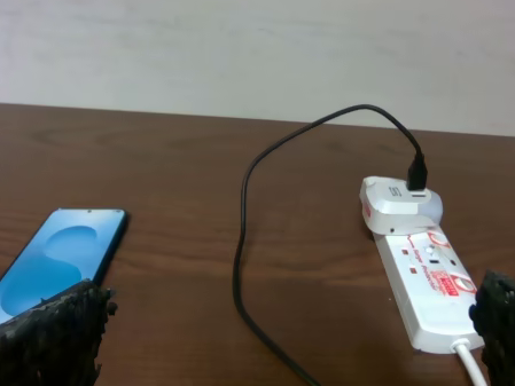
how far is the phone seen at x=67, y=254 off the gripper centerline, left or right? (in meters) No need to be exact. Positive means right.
-0.18
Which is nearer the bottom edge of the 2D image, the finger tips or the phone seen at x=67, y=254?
the finger tips
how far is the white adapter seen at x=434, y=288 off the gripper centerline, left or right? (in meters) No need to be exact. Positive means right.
+0.12
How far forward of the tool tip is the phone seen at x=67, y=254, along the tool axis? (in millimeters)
188
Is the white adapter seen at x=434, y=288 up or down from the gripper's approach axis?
down
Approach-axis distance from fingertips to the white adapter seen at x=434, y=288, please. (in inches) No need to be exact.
6
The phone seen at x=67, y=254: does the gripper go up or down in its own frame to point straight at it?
down
